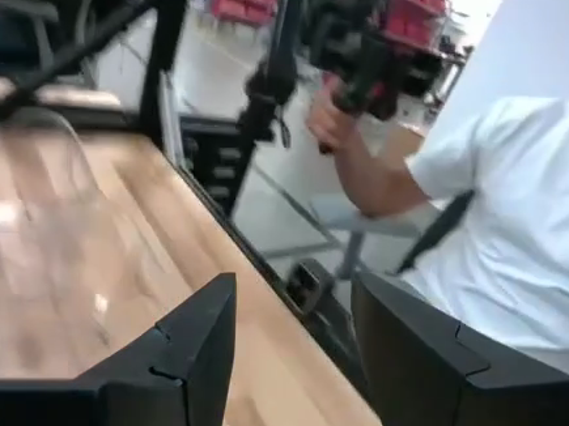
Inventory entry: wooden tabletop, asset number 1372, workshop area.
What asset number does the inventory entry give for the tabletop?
The asset number given is 1372.

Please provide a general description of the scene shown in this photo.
The photo looks past two dark gripper fingers towards a wooden tabletop with a transparent object on its left side. On the right, a person in a white shirt is holding a dark device with a handle. Black framework and some red items are visible in the background.

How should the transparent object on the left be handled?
Gently, with a light grip

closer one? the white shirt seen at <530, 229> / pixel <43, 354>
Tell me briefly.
Of the white shirt seen at <530, 229> and pixel <43, 354>, the camera is closer to pixel <43, 354>.

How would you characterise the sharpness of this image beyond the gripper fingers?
Noticeably blurry

